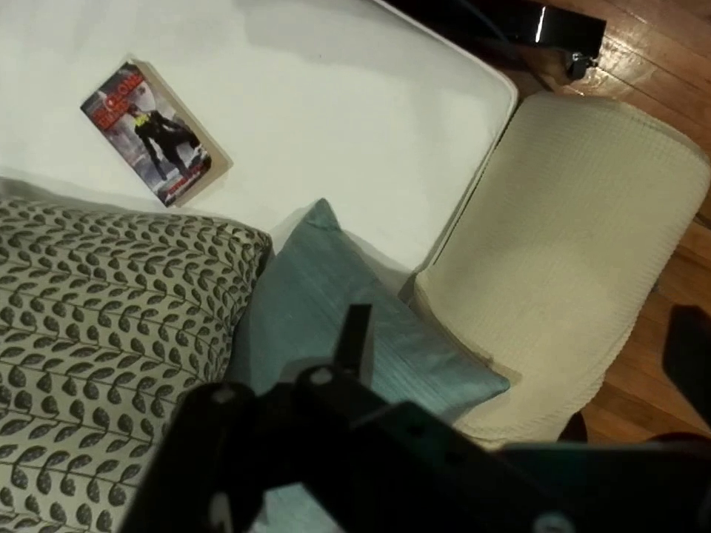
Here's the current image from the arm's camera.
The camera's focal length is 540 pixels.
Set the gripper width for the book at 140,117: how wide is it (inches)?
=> I'd estimate 4.4 in.
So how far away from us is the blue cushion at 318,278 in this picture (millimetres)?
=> It's about 702 mm away.
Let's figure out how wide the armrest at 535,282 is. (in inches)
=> Roughly 10.6 in.
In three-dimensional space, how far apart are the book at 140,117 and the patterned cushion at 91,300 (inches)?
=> That's roughly 11.1 in.
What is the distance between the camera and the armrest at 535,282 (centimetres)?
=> About 65.0 cm from the camera.
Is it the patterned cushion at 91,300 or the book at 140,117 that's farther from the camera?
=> The book, I'd say.
